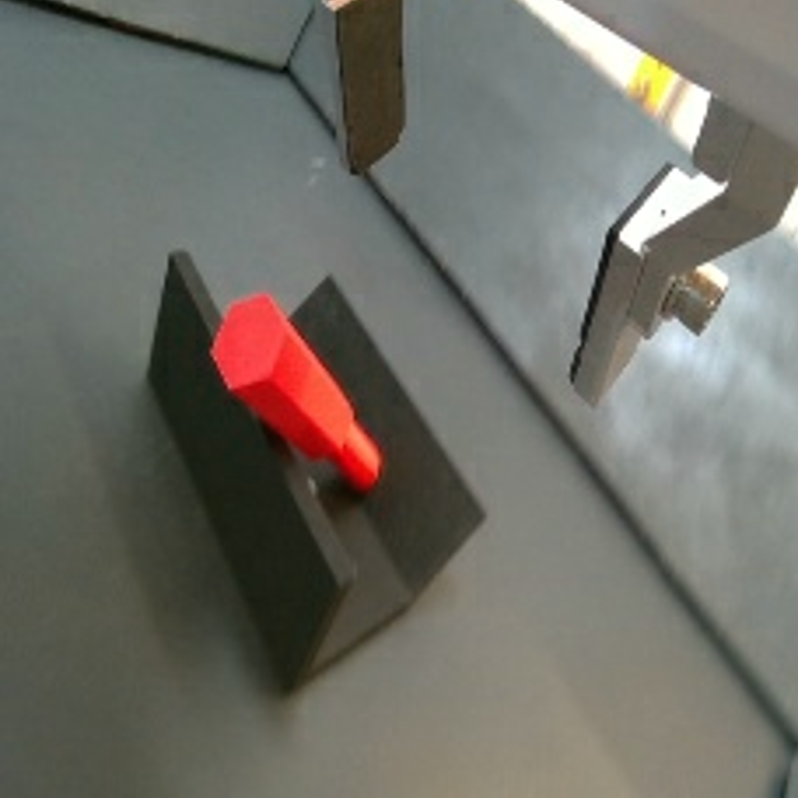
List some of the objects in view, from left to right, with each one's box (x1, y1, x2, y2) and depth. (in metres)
1. black U-shaped holder: [150, 252, 483, 690], 0.162 m
2. red plastic peg: [210, 294, 382, 490], 0.149 m

